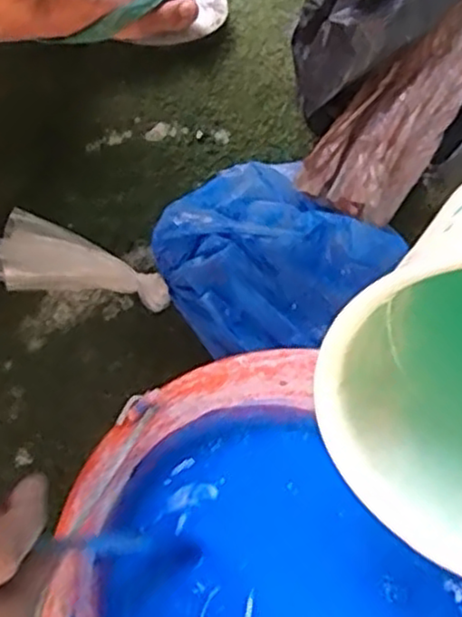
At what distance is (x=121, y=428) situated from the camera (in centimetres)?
35.6

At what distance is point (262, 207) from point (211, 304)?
94mm

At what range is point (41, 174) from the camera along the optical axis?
22.97 inches

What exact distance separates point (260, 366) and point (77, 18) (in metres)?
0.383

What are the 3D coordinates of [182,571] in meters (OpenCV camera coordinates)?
(-0.028, 0.139, 0.401)

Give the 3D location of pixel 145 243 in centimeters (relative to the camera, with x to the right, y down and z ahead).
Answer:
(-6.8, -5.3, 55.6)

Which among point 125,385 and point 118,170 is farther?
point 118,170

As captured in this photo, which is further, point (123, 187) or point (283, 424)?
point (123, 187)

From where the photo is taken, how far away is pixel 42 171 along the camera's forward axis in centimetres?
58.5

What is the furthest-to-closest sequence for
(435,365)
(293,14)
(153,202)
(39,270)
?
(293,14)
(153,202)
(39,270)
(435,365)

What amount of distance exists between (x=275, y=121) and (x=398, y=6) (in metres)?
0.153

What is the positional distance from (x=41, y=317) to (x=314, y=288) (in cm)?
20.4

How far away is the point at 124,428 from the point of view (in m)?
0.356

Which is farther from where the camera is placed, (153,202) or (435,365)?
(153,202)

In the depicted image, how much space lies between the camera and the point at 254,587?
0.412m

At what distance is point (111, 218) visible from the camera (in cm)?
56.6

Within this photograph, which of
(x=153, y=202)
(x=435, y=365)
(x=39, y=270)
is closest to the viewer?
(x=435, y=365)

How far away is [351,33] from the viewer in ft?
1.625

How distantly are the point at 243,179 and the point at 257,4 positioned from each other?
0.222 meters

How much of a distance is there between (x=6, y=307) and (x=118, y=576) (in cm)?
24.1

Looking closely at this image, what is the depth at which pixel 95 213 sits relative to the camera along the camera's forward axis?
566 millimetres

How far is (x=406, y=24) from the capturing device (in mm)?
499

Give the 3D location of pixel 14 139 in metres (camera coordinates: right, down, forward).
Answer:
(-0.190, -0.148, 0.605)
